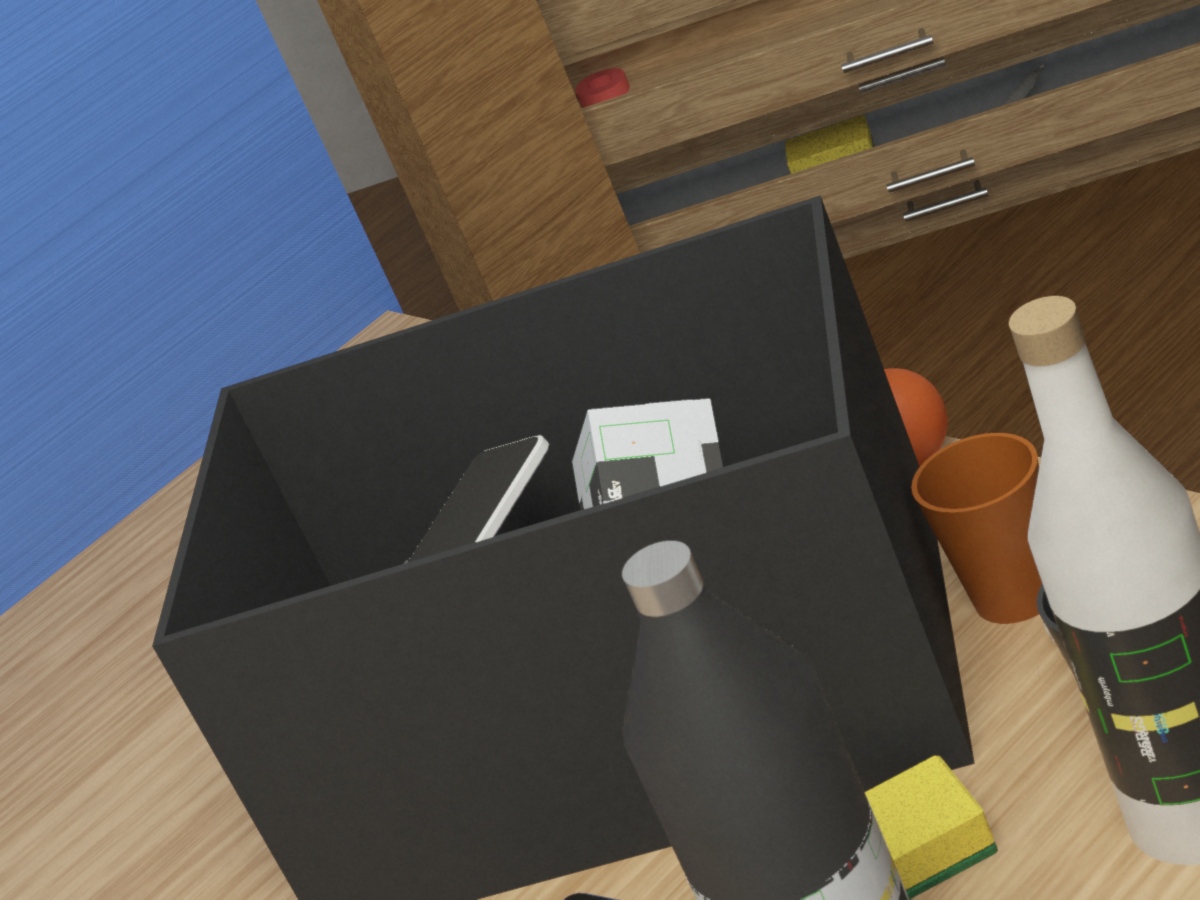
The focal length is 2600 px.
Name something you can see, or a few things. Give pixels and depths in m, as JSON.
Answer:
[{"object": "bottle", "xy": [1118, 584], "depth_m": 1.179}]

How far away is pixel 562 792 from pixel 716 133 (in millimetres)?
1868

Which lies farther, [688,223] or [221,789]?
[688,223]

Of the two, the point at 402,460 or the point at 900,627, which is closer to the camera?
the point at 900,627

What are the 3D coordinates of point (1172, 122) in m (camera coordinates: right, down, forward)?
(0.694, -0.397, 3.154)

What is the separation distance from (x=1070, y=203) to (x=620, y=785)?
1936 millimetres

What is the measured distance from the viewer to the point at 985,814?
135.3 centimetres

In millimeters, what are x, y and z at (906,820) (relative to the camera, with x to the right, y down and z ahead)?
(156, 188, 1323)

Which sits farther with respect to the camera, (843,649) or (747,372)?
(747,372)

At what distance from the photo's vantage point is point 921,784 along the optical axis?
134.2 cm

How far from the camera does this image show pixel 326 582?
163.8cm

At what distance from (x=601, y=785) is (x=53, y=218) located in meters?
0.715

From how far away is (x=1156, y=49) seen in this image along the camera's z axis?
319.8 centimetres

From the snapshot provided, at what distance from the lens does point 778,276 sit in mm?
1520

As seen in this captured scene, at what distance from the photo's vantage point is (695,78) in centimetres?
299.1

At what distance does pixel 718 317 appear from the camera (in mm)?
1536

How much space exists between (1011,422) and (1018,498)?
1437 millimetres

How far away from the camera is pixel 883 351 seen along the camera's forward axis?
3.061m
